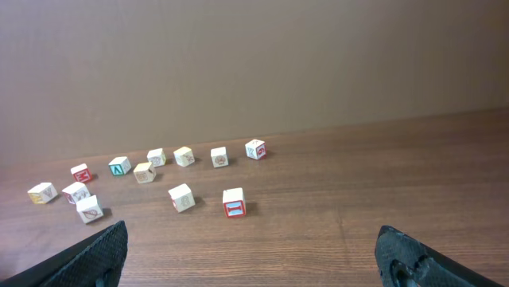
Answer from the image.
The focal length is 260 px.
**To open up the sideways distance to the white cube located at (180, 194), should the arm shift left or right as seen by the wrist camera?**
right

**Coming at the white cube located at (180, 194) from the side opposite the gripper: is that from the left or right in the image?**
left

